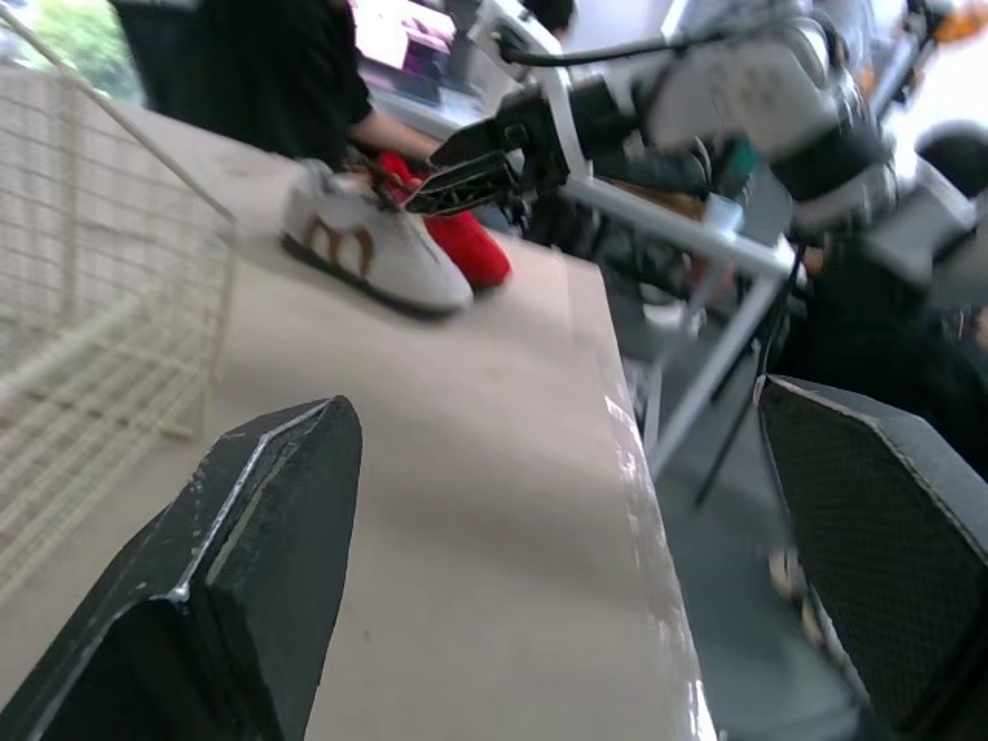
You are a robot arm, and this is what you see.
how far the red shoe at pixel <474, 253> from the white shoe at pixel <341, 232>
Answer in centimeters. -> 11
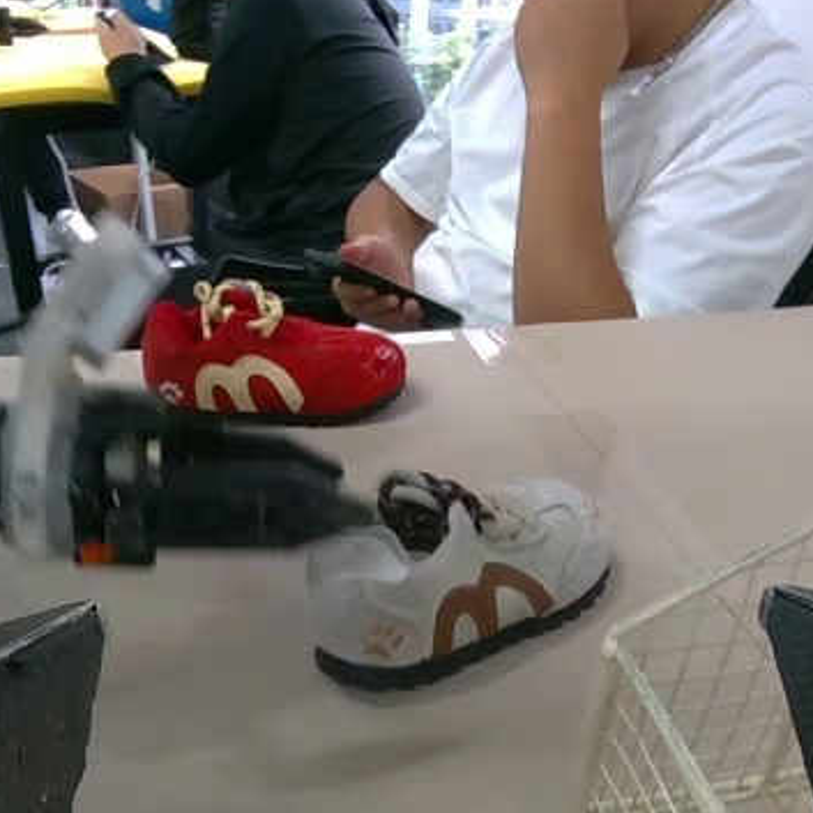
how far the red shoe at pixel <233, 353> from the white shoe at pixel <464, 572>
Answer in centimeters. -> 25
